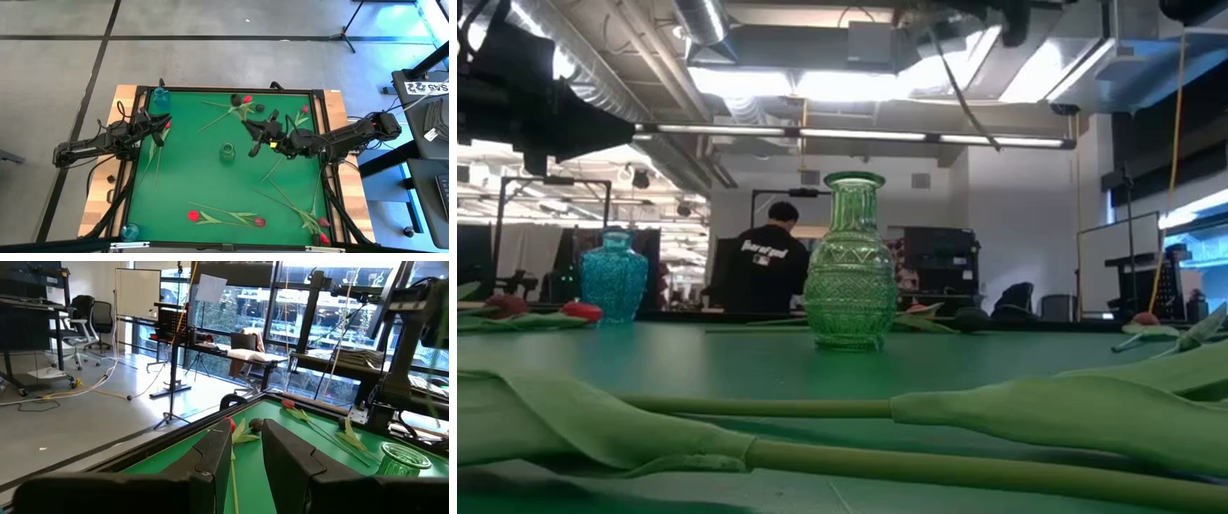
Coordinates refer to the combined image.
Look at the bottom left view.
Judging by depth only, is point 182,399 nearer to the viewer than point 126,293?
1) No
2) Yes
2

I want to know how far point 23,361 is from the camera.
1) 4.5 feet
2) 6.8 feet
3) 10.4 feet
3

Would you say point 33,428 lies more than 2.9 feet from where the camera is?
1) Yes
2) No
1

